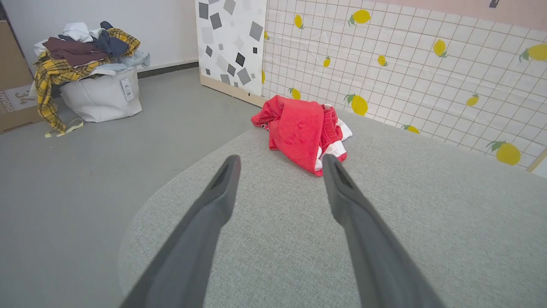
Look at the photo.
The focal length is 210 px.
Would you say the spot at pixel (x=248, y=294) or the spot at pixel (x=253, y=46) is farther from the camera?
the spot at pixel (x=253, y=46)
Depth to the spot at pixel (x=437, y=60), please. Give it in inches.
29.6 inches
How far off is the spot at pixel (x=206, y=121) from whoever took this picture? Give it in inches.
45.1 inches
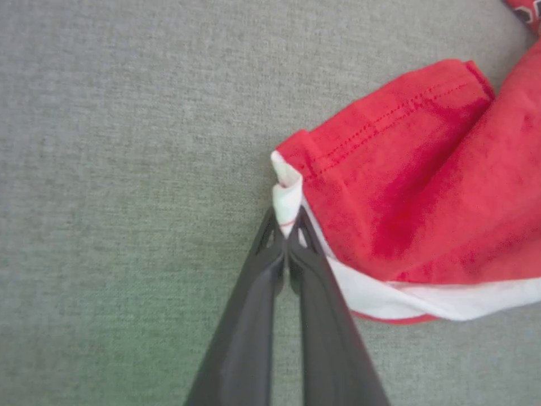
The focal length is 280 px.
Would you say the spot at pixel (x=441, y=168) or the spot at pixel (x=60, y=374) is farther from the camera?
the spot at pixel (x=441, y=168)
Depth to the spot at pixel (x=532, y=118), please. Give it in inches.
5.0 inches
How far off is the spot at pixel (x=506, y=344) from whoever took this picture? Give it in inches.
5.2 inches
